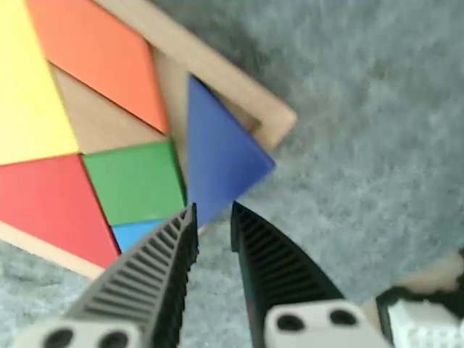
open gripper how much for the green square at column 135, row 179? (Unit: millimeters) 36 mm.
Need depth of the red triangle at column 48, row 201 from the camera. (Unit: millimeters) 139 mm.
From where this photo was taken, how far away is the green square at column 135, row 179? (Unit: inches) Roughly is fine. 5 in.
